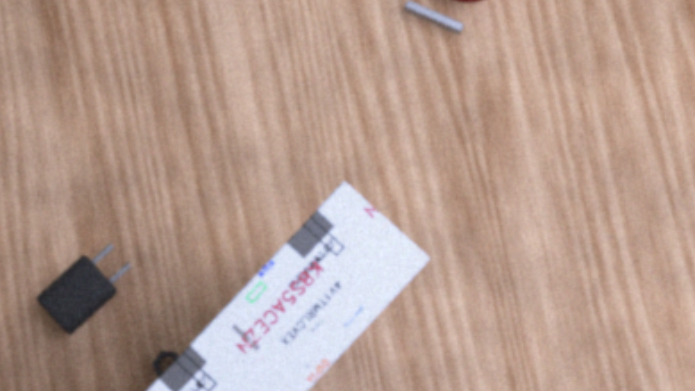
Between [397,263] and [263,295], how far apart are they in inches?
2.61

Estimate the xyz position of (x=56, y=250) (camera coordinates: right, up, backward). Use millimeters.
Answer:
(-212, -40, -848)

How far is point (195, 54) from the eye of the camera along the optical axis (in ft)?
2.89

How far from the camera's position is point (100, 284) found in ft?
2.71

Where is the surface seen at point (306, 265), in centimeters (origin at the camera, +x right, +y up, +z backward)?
(-2.0, -3.4, -57.2)

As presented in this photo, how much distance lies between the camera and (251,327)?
0.56 m

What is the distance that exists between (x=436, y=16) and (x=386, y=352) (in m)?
0.25

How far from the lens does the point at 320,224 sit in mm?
576

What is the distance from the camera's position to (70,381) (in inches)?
32.74

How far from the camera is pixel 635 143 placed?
2.910 ft

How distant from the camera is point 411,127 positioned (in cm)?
88.0

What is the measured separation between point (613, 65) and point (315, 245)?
0.40 m

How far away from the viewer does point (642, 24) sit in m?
0.90

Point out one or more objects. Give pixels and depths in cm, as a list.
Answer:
- box (243, 374): 56.1 cm
- charger (79, 291): 82.5 cm
